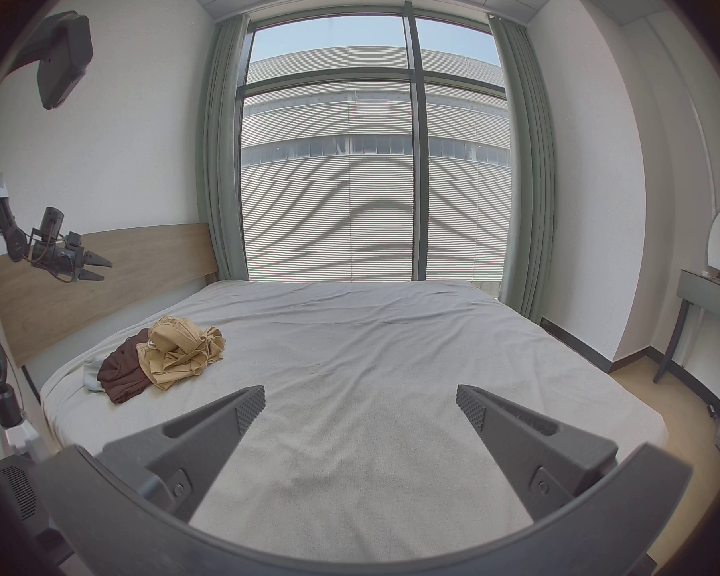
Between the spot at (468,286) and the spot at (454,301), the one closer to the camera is the spot at (454,301).
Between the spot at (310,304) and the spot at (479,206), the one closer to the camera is the spot at (310,304).
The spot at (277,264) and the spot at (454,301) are 132 centimetres apart.
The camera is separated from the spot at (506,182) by 130 centimetres.
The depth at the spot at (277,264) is 160 centimetres.
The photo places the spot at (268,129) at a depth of 132 centimetres.
